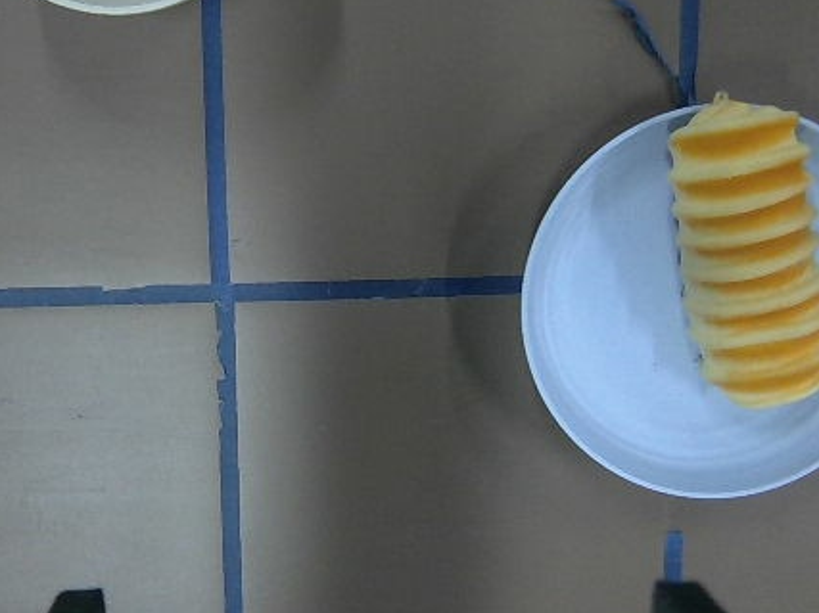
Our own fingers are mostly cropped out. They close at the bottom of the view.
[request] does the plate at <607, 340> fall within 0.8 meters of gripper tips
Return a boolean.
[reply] true
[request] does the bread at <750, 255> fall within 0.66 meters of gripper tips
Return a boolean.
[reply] true
